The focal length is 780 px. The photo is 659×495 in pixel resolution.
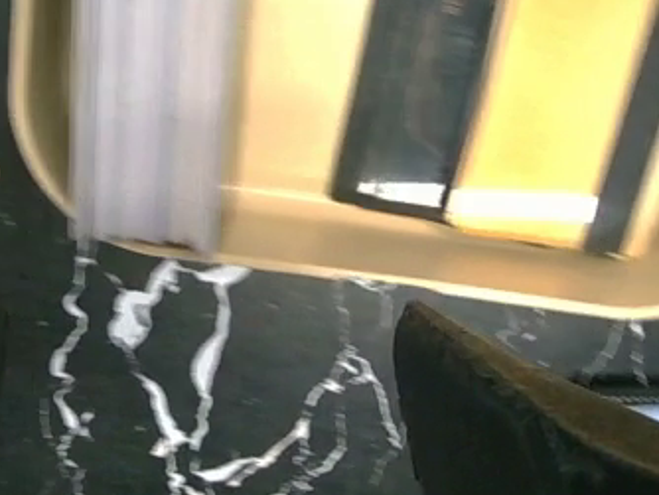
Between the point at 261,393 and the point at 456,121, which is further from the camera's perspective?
the point at 261,393

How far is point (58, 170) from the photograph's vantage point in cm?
18.2

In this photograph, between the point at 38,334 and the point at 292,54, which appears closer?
the point at 292,54

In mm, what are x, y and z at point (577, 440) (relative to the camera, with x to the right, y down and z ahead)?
(25, 20, 86)

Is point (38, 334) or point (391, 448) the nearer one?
point (38, 334)

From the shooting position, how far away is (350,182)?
22.3 centimetres

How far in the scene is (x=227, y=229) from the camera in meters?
0.204

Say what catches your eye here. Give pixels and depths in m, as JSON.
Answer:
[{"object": "tan oval tray", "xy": [379, 273], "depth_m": 0.197}]

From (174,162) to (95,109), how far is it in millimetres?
20

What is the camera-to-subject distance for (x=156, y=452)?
0.259 m

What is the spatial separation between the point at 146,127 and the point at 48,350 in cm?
11.3

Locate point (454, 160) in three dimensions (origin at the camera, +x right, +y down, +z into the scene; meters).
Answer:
(0.034, -0.024, 0.219)

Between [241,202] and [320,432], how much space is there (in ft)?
0.288

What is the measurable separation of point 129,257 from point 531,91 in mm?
123

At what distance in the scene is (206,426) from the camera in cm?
25.7

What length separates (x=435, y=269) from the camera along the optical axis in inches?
8.02

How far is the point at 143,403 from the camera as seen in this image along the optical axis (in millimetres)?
252

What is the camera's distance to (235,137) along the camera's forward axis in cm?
21.6
